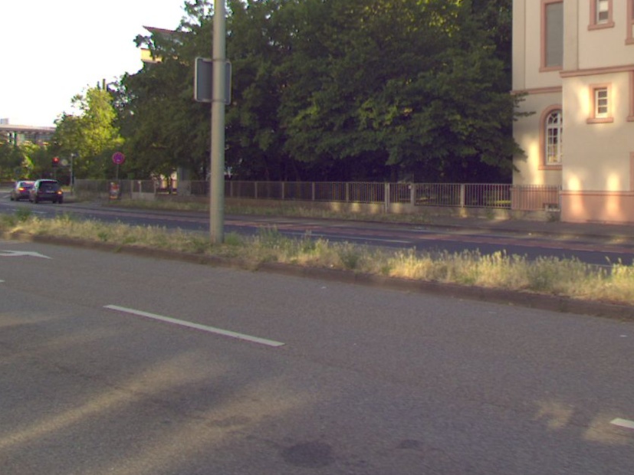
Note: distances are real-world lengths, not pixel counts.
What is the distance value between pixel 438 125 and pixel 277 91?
1251cm

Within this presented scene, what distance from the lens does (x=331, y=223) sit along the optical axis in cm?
2813

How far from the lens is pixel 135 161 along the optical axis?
5289 centimetres

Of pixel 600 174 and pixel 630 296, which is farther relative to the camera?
pixel 600 174

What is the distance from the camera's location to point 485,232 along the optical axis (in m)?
23.0

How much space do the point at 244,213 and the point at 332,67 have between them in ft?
27.5

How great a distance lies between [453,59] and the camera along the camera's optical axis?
29141 millimetres

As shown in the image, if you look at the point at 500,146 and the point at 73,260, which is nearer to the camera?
the point at 73,260

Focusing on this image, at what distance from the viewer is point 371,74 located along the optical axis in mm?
30296

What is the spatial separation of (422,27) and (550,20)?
16.5 feet

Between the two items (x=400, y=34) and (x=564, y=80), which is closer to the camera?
(x=564, y=80)

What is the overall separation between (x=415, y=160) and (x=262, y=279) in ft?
63.9

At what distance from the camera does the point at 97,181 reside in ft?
216

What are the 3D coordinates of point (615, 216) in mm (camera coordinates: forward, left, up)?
(23092, -9255, 624)

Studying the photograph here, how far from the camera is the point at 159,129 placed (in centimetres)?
4126

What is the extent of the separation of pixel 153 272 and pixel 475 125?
1866cm

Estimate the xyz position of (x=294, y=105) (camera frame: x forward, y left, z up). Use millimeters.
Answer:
(32266, 924, 5468)

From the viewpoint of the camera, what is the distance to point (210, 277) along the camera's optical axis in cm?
1135

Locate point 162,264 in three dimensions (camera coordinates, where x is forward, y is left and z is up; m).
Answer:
(13.02, 2.53, -0.42)

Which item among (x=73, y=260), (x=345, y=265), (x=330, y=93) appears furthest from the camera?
(x=330, y=93)

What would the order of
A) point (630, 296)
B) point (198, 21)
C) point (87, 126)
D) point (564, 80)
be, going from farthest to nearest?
point (87, 126) → point (198, 21) → point (564, 80) → point (630, 296)

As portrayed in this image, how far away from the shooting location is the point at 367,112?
31079mm

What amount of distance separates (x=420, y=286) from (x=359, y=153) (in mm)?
19997
